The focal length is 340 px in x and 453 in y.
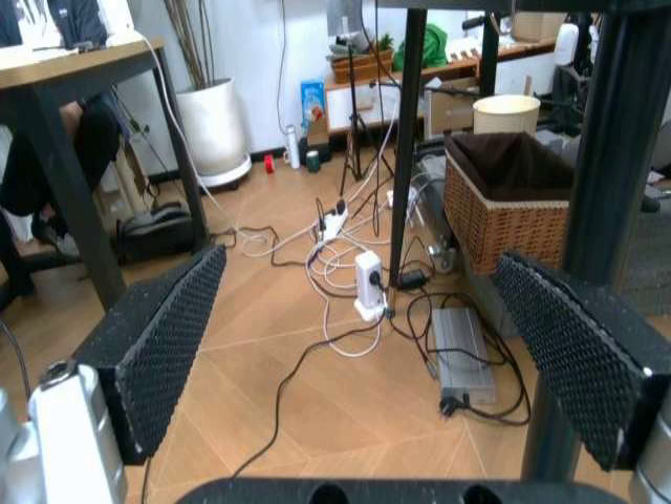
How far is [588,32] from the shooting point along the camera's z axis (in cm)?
103.7

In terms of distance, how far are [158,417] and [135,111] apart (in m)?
2.820

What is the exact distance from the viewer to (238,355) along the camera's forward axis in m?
1.152

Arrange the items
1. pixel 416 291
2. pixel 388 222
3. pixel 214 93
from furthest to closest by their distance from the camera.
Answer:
pixel 214 93 → pixel 388 222 → pixel 416 291

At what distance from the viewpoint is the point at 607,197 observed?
10.52 inches

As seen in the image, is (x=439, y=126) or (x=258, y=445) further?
(x=439, y=126)

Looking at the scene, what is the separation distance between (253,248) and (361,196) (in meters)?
0.633

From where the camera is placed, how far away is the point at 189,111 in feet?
6.639

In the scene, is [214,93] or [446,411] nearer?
[446,411]

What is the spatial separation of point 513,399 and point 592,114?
774mm

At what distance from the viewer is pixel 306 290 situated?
1.360 metres

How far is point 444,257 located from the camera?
127.2cm

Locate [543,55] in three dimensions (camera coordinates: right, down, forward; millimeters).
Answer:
(1394, -984, 2260)

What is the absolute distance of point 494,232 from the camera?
0.975 meters

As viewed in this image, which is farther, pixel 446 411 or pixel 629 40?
pixel 446 411

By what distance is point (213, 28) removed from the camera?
2.291 m

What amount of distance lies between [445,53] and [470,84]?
250 mm

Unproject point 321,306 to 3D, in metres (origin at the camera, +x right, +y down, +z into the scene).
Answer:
(-0.050, 0.152, 1.275)

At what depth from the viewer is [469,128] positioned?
2.076 metres

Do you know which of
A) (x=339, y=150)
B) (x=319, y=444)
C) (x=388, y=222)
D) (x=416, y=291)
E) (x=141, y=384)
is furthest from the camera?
(x=339, y=150)

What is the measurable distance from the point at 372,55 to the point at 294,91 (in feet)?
2.035

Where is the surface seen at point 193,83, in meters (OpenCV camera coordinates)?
(-0.886, -0.789, 2.113)

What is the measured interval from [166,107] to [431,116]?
1.497 meters
